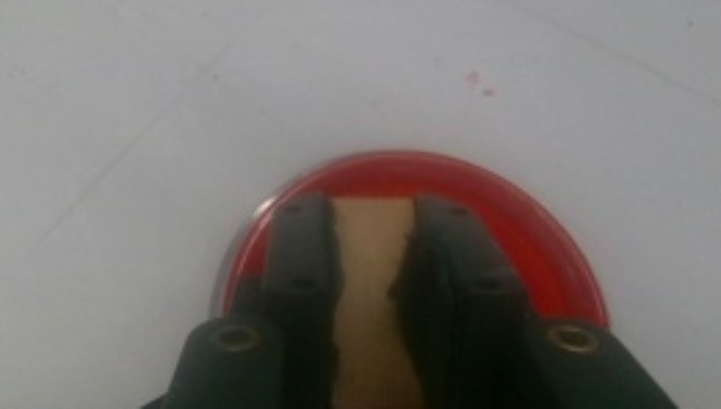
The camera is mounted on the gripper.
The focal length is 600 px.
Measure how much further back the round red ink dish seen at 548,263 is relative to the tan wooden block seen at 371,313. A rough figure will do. about 3 centimetres
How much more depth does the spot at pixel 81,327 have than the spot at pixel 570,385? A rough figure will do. about 6 centimetres
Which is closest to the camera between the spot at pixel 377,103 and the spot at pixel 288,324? the spot at pixel 288,324
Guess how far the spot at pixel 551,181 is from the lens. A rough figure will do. about 15 centimetres
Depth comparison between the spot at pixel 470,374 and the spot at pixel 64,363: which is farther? the spot at pixel 64,363
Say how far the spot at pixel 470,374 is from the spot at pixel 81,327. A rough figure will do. about 9 centimetres
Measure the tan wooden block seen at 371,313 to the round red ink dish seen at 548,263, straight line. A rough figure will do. about 5 centimetres
